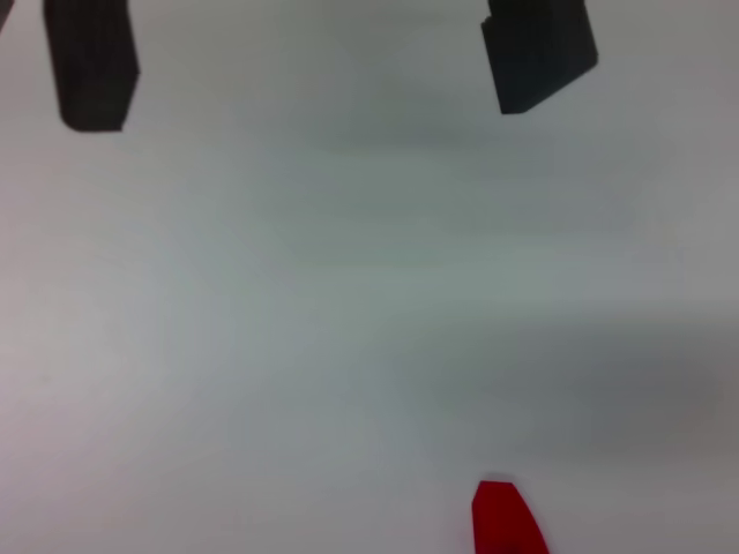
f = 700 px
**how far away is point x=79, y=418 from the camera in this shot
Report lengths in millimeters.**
approx. 223 mm

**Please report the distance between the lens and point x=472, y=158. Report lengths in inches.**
approx. 12.2 in

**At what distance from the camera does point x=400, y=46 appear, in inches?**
approx. 14.3 in

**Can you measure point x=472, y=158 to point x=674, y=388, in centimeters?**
approx. 12.9 cm

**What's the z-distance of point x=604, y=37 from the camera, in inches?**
approx. 14.7 in

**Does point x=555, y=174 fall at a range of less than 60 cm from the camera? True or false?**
true

